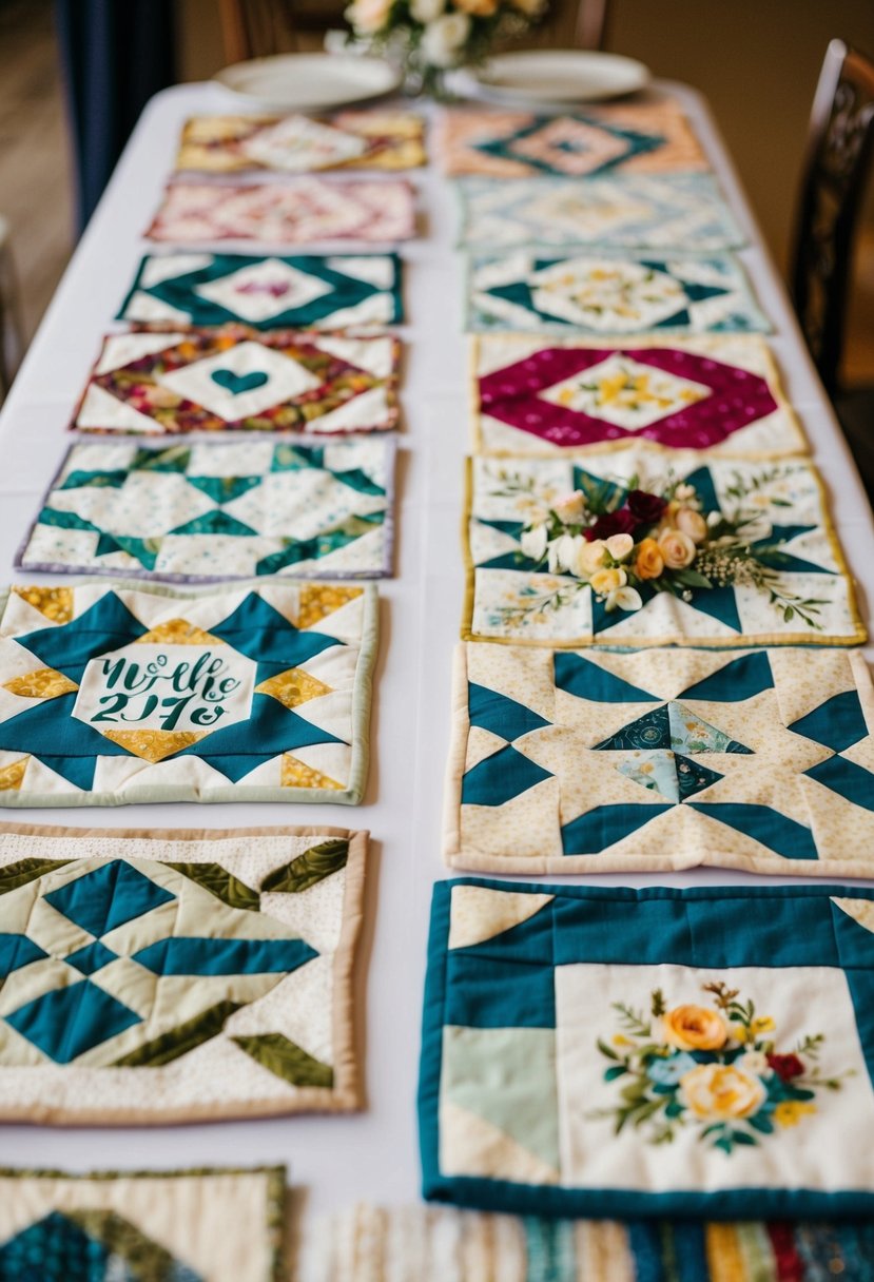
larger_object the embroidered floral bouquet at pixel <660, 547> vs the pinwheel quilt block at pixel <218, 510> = pinwheel quilt block
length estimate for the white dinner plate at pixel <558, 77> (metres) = 0.29
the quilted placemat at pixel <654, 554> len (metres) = 0.37
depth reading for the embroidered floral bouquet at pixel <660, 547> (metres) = 1.80
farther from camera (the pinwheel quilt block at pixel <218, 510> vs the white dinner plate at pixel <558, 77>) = white dinner plate
